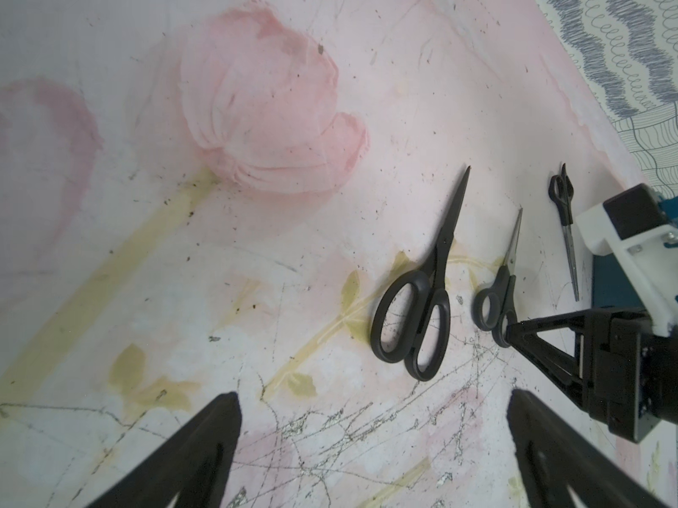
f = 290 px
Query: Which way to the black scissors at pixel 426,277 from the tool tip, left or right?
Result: The black scissors at pixel 426,277? right.
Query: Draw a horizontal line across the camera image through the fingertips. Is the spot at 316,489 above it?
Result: No.
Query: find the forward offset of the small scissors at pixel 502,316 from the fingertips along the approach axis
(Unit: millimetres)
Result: 145 mm ahead.
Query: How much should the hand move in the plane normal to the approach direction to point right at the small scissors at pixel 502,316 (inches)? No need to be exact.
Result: The alignment correction needed for the small scissors at pixel 502,316 in the end effector's frame is 5 in to the right and 3 in down.
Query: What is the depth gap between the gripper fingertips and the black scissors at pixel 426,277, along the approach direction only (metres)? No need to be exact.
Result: Still 0.12 m.
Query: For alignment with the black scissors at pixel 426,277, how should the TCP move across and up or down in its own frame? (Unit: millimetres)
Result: It's 39 mm to the right and 27 mm down.
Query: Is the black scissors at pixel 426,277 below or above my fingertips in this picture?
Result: The black scissors at pixel 426,277 appears above the fingertips in the picture.
